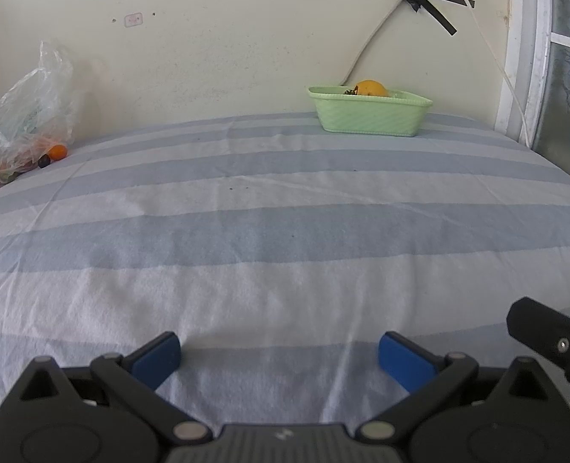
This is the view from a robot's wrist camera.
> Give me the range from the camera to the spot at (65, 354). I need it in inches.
5.4
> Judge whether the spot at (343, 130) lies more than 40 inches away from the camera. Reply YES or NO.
NO
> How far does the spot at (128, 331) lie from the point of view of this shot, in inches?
6.1
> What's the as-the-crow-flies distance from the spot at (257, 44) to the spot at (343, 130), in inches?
9.6
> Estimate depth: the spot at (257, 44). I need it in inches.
19.3
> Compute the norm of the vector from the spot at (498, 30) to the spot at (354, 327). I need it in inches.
28.6
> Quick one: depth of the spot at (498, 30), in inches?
18.3
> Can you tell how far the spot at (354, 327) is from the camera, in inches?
6.1
